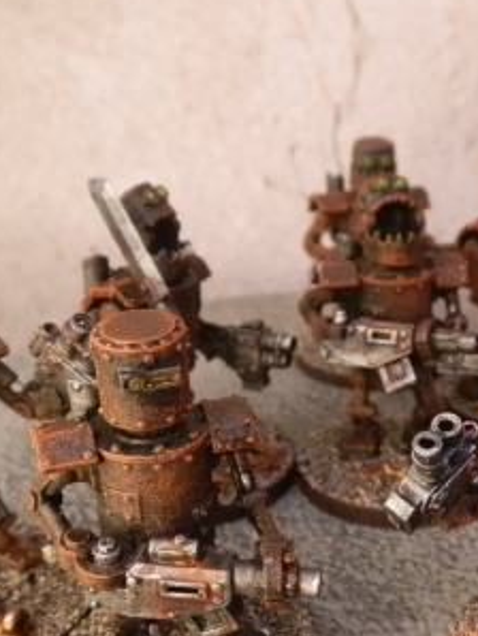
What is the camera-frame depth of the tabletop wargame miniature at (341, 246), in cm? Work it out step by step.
Edge pixels: (366, 136), (350, 386)
Real size across the line of sight ≈ 4.8 cm
Size in pixels = √((366 − 350)² + (386 − 136)²) = 251 px
Focal length ≈ 920 px
Distance = focal length × real size ÷ size in pixels = 920 × 4.8 ÷ 251 = 17.6 cm
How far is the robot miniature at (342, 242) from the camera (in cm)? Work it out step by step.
Edge pixels: (396, 156), (298, 362)
Real size across the line of sight ≈ 4.4 cm
Size in pixels = √((396 − 298)² + (362 − 156)²) = 228 px
Distance = focal length × real size ÷ size in pixels = 920 × 4.4 ÷ 228 = 17.8 cm
